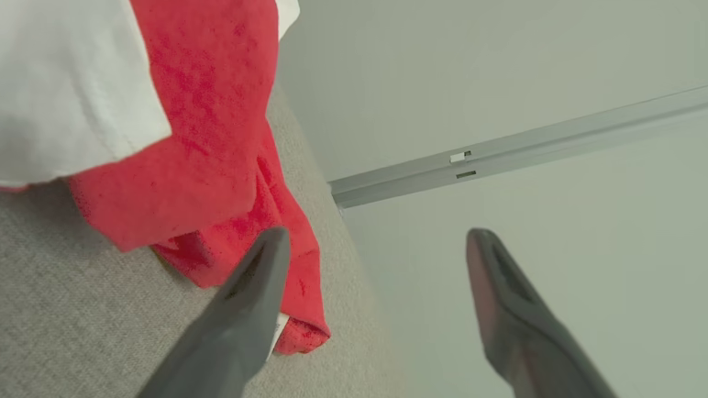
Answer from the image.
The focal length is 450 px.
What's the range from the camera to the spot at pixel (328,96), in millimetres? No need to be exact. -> 699 mm
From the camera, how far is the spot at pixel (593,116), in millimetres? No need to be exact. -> 657 mm
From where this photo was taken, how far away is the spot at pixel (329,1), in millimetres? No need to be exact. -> 614 mm
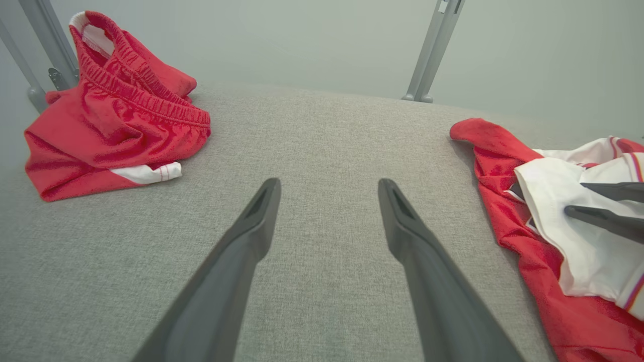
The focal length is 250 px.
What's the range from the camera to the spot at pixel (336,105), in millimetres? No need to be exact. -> 356 mm
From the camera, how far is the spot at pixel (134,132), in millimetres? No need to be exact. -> 211 mm
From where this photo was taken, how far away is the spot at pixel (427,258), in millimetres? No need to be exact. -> 72 mm
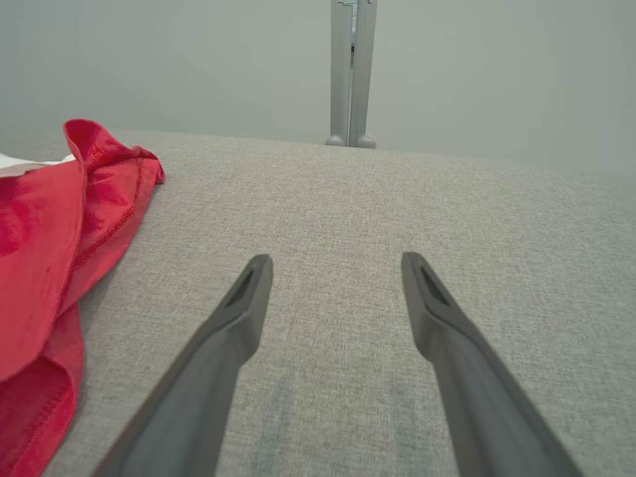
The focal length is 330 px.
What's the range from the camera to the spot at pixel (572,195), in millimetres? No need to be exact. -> 265 mm
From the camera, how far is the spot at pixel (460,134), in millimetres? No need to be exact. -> 594 mm
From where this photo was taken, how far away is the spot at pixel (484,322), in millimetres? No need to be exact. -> 165 mm
